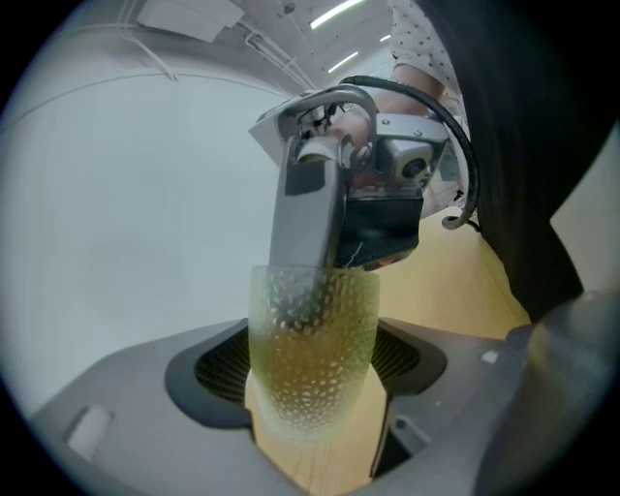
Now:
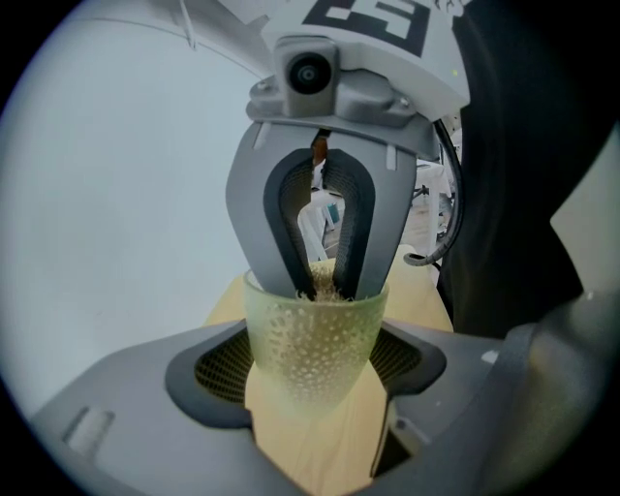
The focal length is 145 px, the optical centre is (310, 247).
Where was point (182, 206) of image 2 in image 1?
[223, 224]
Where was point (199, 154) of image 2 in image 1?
[221, 173]
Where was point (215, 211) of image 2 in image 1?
[253, 221]
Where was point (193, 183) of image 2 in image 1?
[226, 200]
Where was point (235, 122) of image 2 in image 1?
[242, 133]
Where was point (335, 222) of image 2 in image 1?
hidden
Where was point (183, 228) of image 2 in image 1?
[230, 243]
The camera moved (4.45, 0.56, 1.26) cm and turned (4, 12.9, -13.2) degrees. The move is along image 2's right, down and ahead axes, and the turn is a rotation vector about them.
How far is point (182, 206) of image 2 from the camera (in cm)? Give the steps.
In image 1: (223, 224)
Lens distortion: too large to triangulate
Depth ≈ 38.2 cm
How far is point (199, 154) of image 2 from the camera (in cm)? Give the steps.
In image 1: (221, 173)
Lens distortion: too large to triangulate
Depth ≈ 44.3 cm
